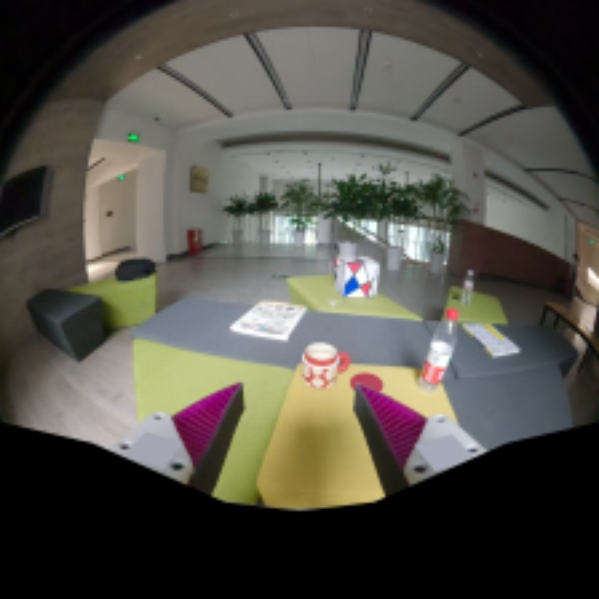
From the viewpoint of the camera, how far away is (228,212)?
20.204 ft

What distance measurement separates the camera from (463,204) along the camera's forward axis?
326.3 centimetres

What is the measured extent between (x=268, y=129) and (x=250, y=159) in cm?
256.3

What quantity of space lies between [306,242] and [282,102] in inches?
156.99

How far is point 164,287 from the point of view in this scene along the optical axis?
277.2 centimetres

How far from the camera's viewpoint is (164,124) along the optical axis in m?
3.105

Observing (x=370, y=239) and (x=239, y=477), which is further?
(x=370, y=239)

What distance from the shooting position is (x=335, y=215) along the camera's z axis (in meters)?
3.826

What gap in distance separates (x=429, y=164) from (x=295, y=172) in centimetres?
450.0

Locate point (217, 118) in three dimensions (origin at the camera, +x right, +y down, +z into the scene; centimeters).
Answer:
(-167.1, -366.2, 345.4)

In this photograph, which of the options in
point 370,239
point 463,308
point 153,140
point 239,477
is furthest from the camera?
point 370,239

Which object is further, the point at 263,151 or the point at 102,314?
the point at 263,151

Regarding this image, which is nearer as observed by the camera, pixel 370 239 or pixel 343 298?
pixel 343 298

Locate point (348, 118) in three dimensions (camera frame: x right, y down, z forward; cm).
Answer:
(97.2, -356.5, 352.7)

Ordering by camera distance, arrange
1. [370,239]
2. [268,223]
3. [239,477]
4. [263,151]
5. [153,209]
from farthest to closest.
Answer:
[268,223]
[263,151]
[370,239]
[153,209]
[239,477]

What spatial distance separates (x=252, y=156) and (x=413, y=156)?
4774mm

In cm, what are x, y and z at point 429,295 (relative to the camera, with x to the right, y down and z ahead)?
(171.3, -4.4, 277.1)

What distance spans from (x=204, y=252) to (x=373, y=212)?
3.889 meters

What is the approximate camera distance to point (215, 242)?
6140mm

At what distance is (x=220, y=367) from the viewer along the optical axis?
696 millimetres

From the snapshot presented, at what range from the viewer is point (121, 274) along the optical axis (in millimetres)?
1583

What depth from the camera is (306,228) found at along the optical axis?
244.05 inches

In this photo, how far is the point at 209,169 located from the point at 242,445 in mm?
6322
